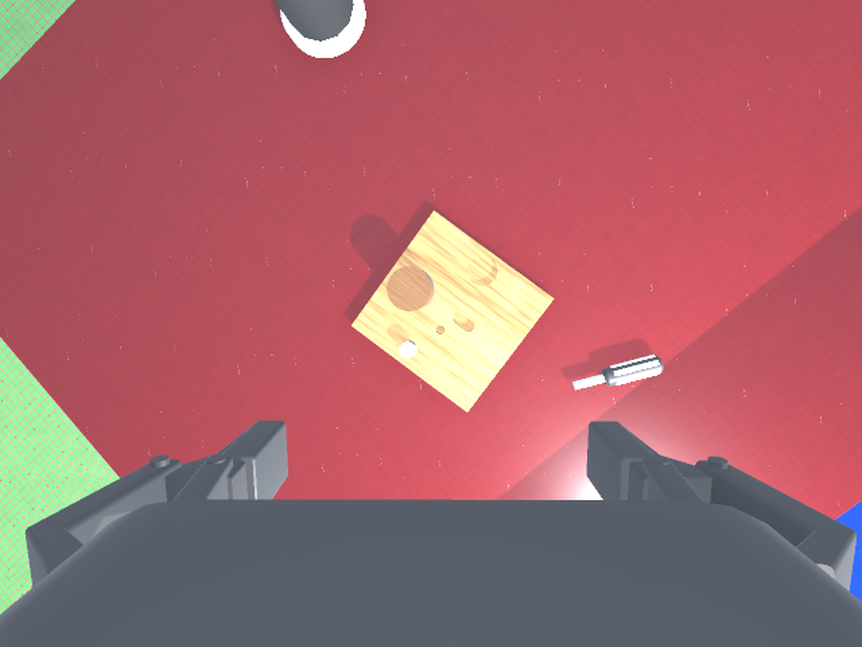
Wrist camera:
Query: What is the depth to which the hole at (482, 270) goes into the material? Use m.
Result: 0.006
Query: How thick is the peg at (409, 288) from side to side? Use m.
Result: 0.046
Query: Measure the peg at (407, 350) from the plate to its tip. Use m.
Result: 0.017
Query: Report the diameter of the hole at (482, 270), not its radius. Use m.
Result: 0.033
